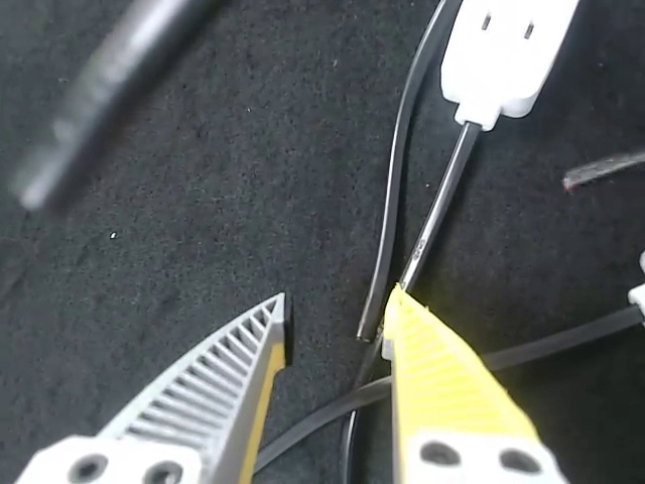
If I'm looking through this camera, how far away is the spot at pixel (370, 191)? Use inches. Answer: Somewhere near 6 in.
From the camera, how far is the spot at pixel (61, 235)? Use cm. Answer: 18 cm from the camera.
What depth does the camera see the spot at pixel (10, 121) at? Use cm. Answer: The depth is 19 cm.
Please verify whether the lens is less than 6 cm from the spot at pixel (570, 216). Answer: no
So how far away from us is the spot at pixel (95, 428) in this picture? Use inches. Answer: 6 in or so.
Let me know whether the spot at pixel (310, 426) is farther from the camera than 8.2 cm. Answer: yes
